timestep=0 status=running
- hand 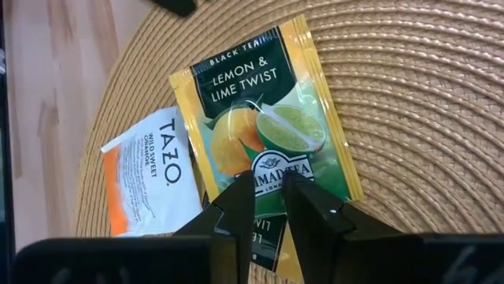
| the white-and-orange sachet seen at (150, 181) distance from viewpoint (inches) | 5.5 |
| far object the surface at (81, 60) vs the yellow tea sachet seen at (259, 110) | surface at (81, 60) |
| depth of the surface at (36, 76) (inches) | 9.3 |
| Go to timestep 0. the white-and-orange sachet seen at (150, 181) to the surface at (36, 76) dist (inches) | 7.6 |
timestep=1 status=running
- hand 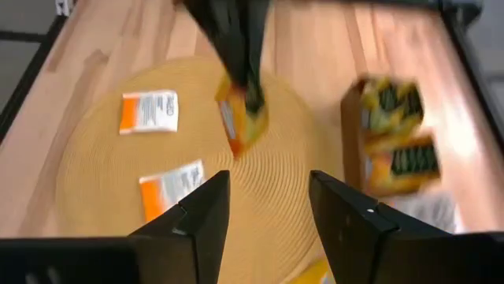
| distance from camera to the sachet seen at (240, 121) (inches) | 7.0 |
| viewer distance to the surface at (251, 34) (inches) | 6.3 |
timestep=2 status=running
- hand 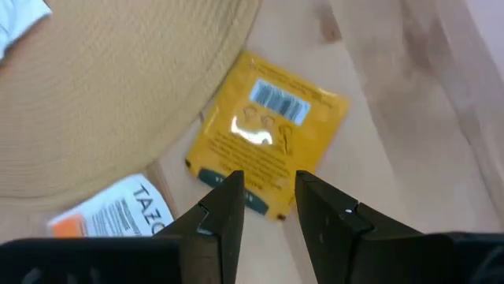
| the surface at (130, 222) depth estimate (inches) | 6.1 |
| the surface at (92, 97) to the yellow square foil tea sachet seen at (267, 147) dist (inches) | 4.5 |
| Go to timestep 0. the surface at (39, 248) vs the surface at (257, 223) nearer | surface at (39, 248) |
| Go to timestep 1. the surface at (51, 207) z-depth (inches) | 12.1 |
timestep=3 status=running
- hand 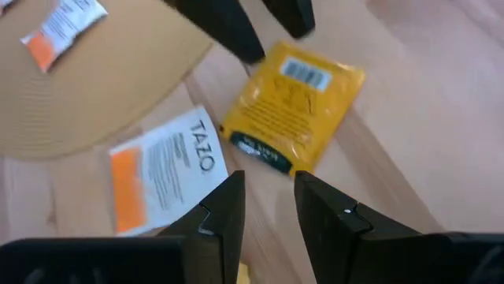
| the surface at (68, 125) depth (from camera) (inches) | 8.2 |
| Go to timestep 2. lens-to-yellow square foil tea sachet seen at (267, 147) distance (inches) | 5.4 |
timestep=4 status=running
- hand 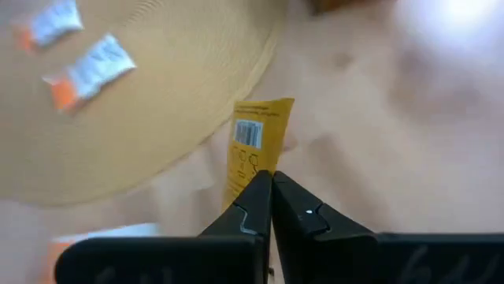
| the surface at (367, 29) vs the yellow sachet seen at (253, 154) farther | surface at (367, 29) |
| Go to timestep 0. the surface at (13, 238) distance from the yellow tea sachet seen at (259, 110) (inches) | 11.0 |
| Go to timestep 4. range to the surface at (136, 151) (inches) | 8.0 |
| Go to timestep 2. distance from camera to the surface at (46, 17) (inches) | 6.5 |
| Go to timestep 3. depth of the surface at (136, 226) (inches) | 6.4 |
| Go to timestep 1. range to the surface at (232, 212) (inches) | 12.7 |
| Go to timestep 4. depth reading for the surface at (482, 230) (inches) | 5.0 |
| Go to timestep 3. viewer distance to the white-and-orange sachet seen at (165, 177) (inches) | 6.5 |
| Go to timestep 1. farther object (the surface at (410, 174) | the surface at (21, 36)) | surface at (21, 36) |
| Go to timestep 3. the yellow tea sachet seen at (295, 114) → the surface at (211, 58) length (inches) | 3.1 |
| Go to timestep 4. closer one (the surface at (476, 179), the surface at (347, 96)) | surface at (476, 179) |
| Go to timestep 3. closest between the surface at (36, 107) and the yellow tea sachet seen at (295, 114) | yellow tea sachet seen at (295, 114) |
